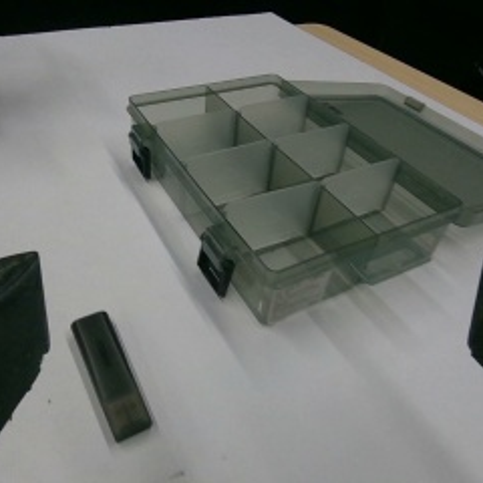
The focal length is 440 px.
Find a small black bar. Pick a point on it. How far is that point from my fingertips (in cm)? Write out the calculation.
Where the fingertips would meet: at (255, 266), depth ≈ 11.2 cm
Small black bar: at (109, 373), depth ≈ 19.2 cm
Forward = object depth - fingertip depth = 19.2 - 11.2 = 8.0 cm
Right of the fingertips ≈ -5.7 cm
Down from the fingertips ≈ 5.2 cm
Distance = √(forward² + right² + down²) = √(8.0² + (-5.7)² + 5.2²) = 11.1 cm
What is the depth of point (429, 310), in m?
0.237
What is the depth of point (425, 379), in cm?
20.6
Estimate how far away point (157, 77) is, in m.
0.446
